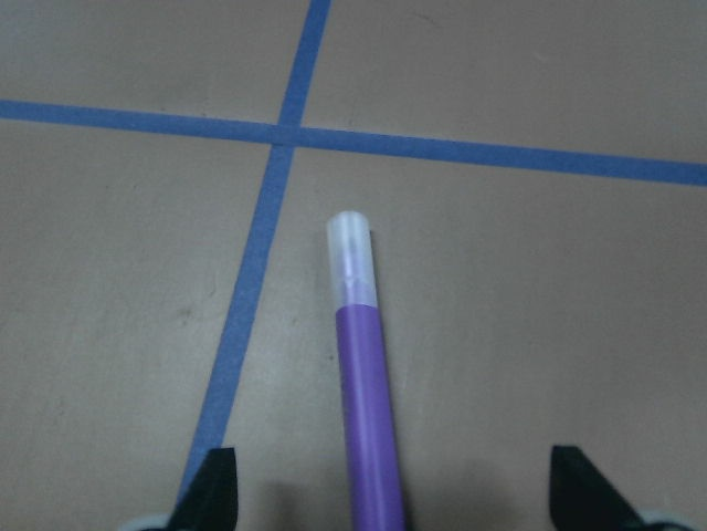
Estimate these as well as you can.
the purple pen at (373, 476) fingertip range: 11 mm
